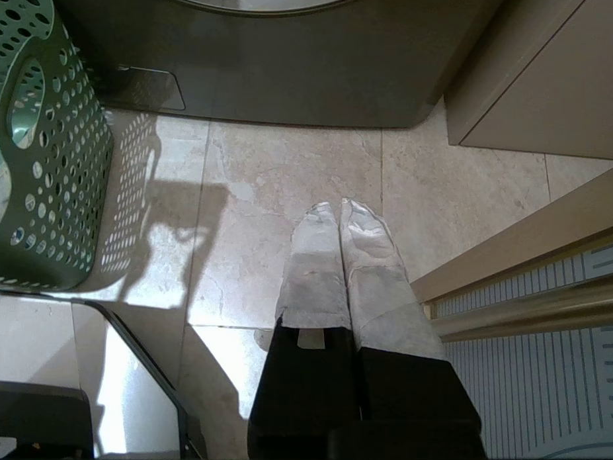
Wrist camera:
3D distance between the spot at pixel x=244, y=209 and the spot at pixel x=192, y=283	16.1 centimeters
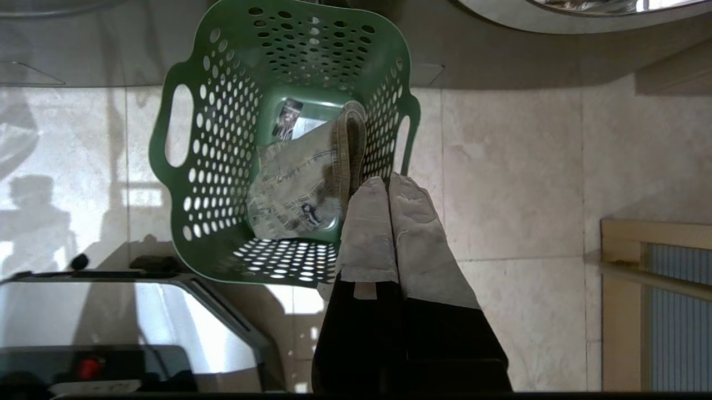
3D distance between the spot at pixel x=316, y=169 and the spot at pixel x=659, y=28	56.9 centimeters
